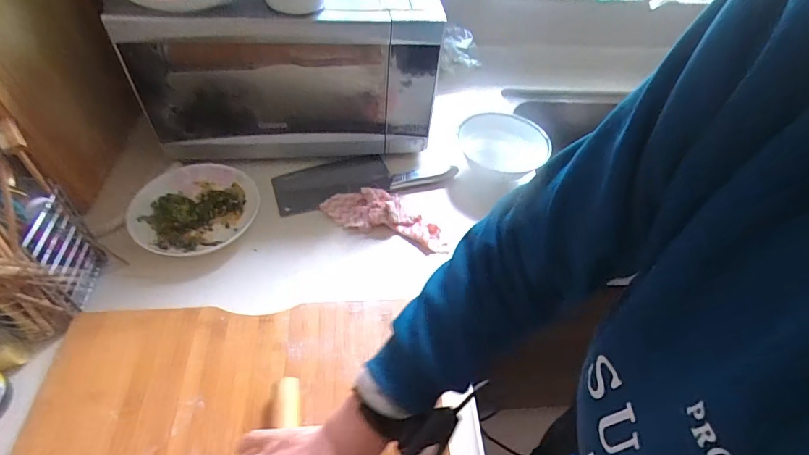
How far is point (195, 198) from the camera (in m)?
0.639
